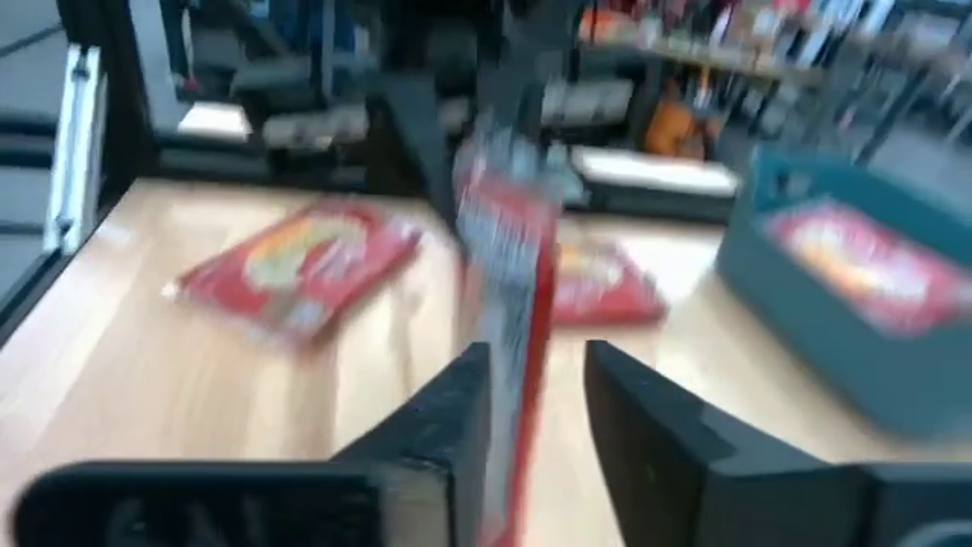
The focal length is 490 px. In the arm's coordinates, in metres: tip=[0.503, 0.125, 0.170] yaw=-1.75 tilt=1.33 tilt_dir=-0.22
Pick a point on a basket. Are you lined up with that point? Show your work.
Basket: pixel (760, 260)
Spot straight below the gripper: below the picture
Error right in the picture: about 0.257 m
Error up in the picture: about 0.292 m
Picture right, in the arm's axes = (cos(yaw), sin(yaw)) = (cos(-1.75), sin(-1.75)) = (-0.178, -0.984)
Picture up, in the arm's axes = (-sin(yaw), cos(yaw)) = (0.984, -0.178)
Move = error right * picture right + error up * picture up = 0.257 * (-0.178, -0.984) + 0.292 * (0.984, -0.178) = (0.242, -0.305) m
New position = tip + move = (0.503, 0.125) + (0.242, -0.305) = (0.745, -0.180) m
Length of the move = sqrt(0.242^2 + (-0.305)^2) = 0.389 m
Lined up (within 0.02 m)? 0.389 >= 0.02, so no
